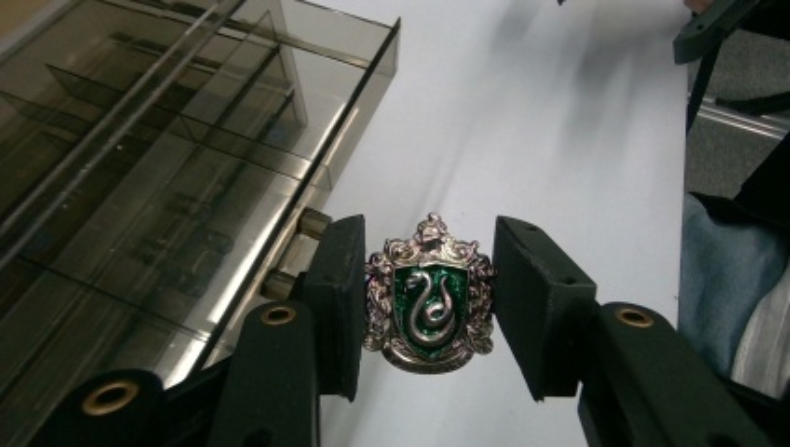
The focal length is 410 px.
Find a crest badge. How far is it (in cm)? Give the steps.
Location: (429, 272)
Endpoints: (367, 293), (490, 293)
Size in pixels = 490 - 367 = 123 px
Physical size ≈ 2.7 cm
Distance from the camera = focal length · physical size / size in pixels = 410 · 2.7 / 123 = 9.0 cm
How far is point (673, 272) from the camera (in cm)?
23.8
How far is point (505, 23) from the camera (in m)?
0.34
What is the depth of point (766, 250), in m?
0.33
